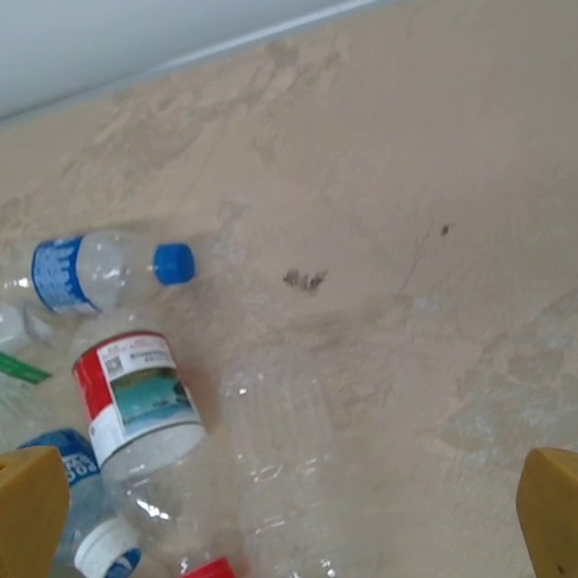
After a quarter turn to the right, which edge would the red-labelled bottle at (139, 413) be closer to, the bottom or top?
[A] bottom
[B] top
B
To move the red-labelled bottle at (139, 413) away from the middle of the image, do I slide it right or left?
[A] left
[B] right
A
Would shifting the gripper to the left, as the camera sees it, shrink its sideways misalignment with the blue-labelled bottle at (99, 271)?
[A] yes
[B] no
A
